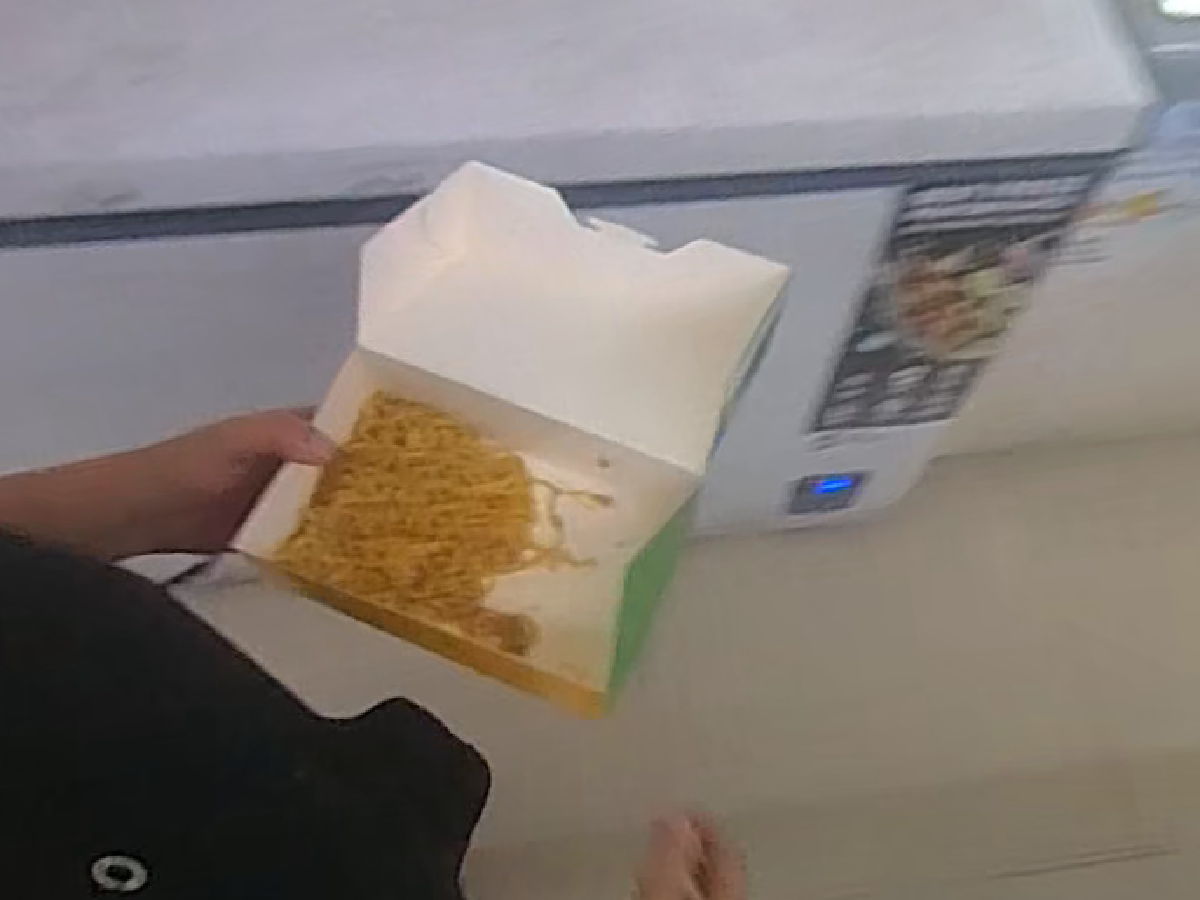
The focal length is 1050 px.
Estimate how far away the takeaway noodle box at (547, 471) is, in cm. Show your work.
Edge pixels: (604, 222), (418, 647)
Actual size ≈ 22.4 cm
Apparent size = √((604 − 418)² + (647 − 222)²) = 464 px
Depth = focal length × actual size ÷ apparent size = 1050 × 22.4 ÷ 464 = 50.7 cm
